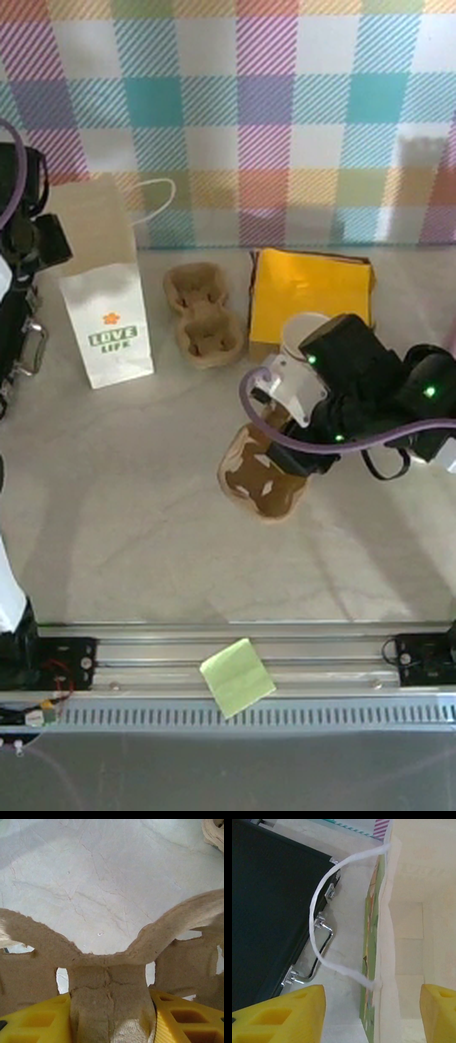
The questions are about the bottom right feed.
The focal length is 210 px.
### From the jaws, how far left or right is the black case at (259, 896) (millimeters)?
Something like 166 millimeters to the left.

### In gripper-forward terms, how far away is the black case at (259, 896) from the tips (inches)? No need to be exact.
Around 9 inches to go.

